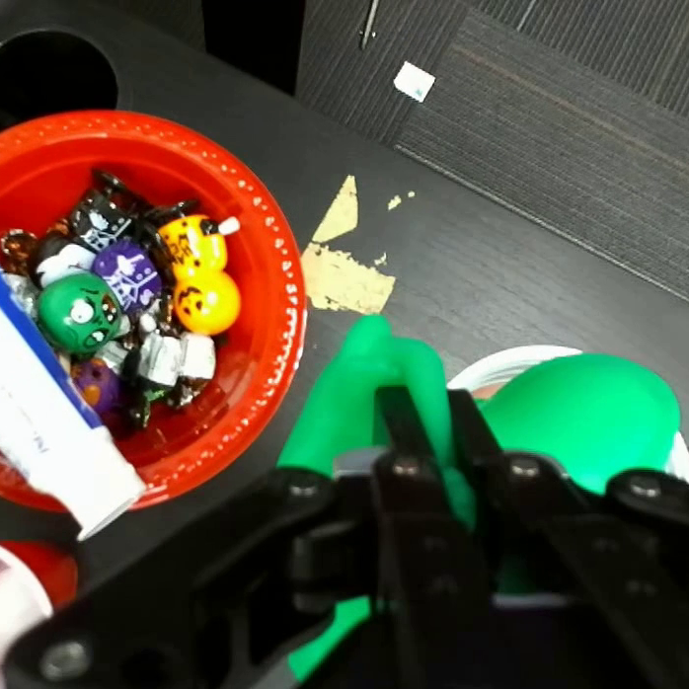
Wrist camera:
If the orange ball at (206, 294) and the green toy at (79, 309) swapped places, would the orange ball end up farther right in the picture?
no
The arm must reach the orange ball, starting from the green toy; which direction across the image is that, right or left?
right
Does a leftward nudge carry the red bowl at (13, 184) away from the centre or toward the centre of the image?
away from the centre
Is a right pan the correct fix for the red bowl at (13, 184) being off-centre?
no
